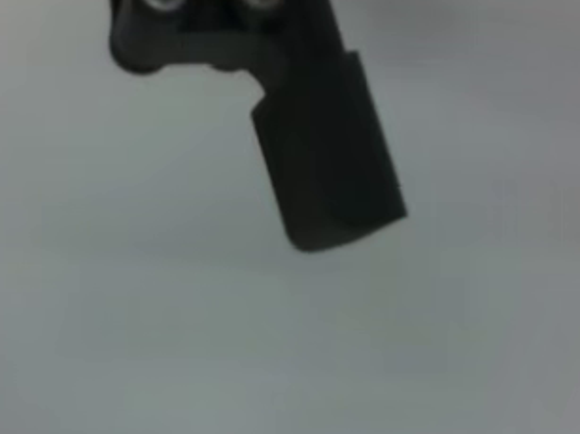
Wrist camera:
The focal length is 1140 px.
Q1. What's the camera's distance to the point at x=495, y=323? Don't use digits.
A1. twenty-two centimetres

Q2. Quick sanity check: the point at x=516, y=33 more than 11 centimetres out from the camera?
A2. yes

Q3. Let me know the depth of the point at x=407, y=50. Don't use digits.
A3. twenty-four centimetres

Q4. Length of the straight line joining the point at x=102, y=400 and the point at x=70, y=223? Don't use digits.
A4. four centimetres

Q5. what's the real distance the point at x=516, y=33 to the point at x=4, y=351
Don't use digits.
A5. twelve centimetres

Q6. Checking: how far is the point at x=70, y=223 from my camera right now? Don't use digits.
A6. twenty-two centimetres

